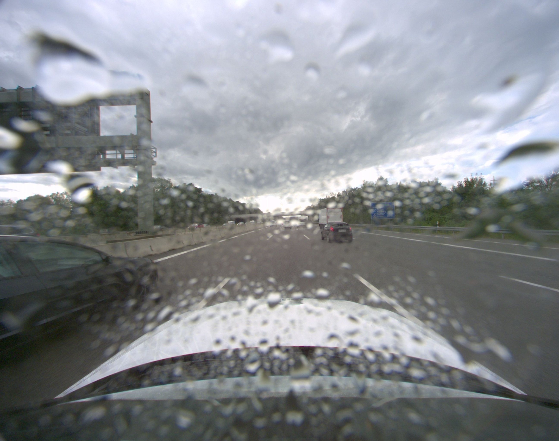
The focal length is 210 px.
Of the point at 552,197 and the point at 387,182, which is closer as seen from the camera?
the point at 552,197

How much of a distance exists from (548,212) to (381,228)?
1663 centimetres

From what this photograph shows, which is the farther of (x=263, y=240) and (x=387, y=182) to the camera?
(x=387, y=182)

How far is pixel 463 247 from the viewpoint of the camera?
36.8 feet

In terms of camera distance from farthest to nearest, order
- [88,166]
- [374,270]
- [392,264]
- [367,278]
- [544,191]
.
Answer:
[544,191] > [88,166] > [392,264] > [374,270] > [367,278]

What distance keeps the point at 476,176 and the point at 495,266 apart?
1309 inches

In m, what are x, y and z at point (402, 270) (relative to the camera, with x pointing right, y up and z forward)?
(3.65, -1.53, 6.38)

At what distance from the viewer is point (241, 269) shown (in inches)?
274

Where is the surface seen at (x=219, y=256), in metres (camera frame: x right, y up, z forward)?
(-2.92, -1.68, 9.51)

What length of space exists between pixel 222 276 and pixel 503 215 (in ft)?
111

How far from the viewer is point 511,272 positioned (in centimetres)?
598

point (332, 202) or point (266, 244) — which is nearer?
point (266, 244)

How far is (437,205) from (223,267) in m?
48.8

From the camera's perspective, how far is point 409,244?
42.4 feet

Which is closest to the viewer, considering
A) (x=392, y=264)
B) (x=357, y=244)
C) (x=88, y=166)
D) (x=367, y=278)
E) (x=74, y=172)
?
(x=367, y=278)

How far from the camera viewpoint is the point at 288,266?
7.17m

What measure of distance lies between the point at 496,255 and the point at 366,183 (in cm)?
6464

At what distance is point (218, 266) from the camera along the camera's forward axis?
743cm

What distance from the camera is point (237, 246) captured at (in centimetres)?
1377

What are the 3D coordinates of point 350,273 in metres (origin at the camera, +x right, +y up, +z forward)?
(1.95, -1.56, 6.04)

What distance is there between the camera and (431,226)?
1041 inches

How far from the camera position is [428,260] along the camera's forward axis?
786 centimetres

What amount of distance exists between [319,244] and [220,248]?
19.9 feet
